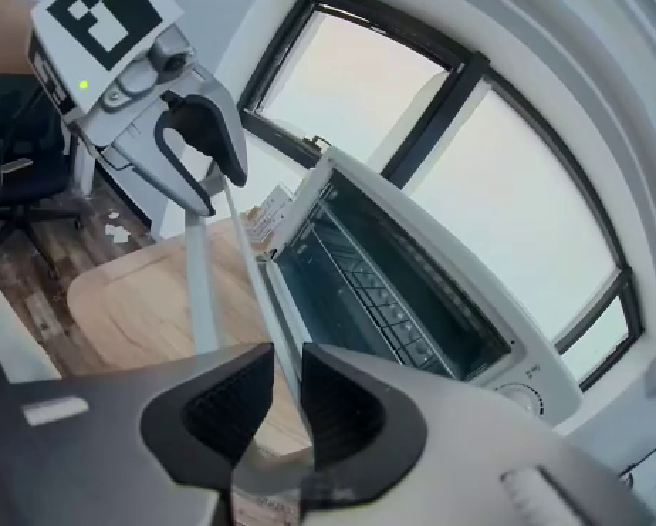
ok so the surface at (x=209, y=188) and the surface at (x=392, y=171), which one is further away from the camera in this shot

It would be the surface at (x=392, y=171).

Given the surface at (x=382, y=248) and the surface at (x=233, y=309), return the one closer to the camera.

The surface at (x=382, y=248) is closer to the camera.

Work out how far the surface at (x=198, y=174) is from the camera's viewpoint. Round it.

I'd say 1.04 m.

